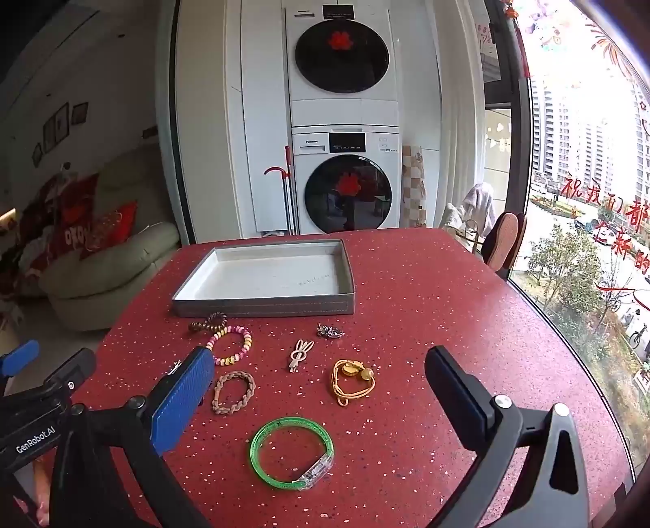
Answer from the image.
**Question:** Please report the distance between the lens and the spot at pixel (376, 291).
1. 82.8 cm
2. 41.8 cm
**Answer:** 2

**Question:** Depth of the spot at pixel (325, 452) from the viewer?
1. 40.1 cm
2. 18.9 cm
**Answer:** 2

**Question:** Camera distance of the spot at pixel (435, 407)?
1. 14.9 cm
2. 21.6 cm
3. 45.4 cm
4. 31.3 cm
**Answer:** 2

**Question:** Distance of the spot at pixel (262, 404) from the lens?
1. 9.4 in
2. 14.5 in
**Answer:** 1

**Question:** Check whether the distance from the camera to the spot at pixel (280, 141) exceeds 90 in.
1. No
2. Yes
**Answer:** 1

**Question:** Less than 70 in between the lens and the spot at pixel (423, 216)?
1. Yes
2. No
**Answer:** 1

